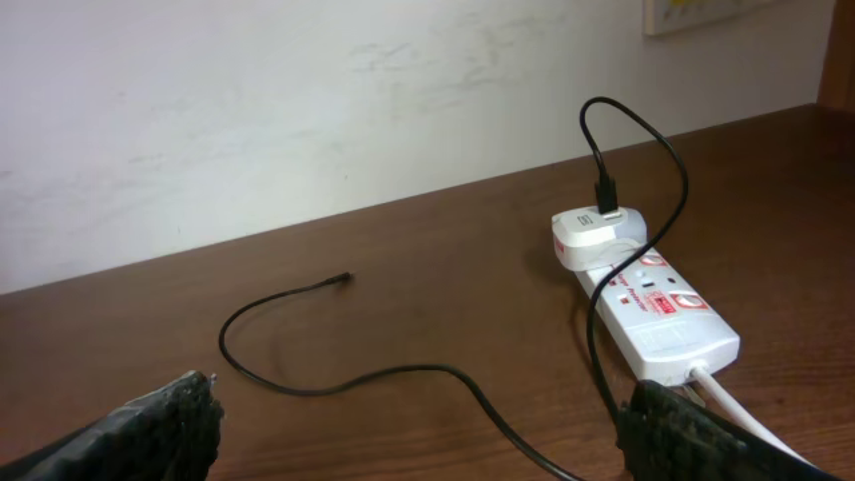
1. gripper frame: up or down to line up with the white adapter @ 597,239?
down
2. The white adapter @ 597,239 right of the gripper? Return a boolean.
True
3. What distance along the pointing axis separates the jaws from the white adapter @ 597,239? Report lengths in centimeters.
23.9
